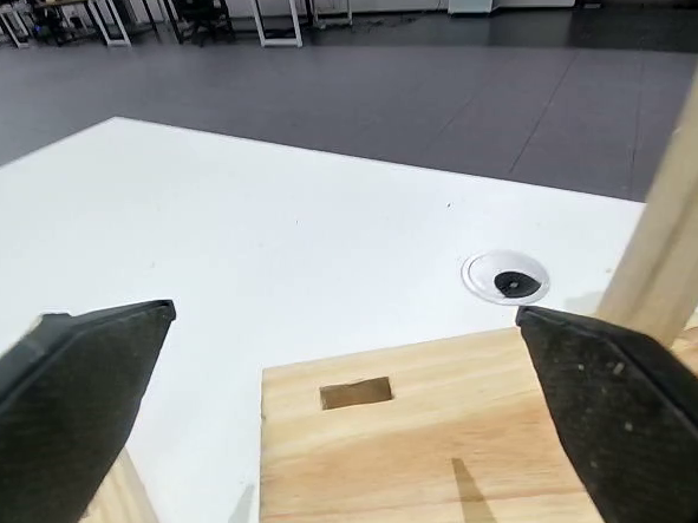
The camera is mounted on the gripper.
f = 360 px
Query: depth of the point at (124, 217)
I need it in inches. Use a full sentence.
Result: Measured from the camera, the point at (124, 217) is 15.0 inches away.
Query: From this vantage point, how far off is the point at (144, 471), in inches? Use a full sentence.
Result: The camera depth at the point at (144, 471) is 6.9 inches.
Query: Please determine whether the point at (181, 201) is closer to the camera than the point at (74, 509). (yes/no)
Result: no
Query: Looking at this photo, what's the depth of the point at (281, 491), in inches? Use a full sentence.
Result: The distance between the lens and the point at (281, 491) is 5.4 inches.
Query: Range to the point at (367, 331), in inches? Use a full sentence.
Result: The camera depth at the point at (367, 331) is 9.2 inches.
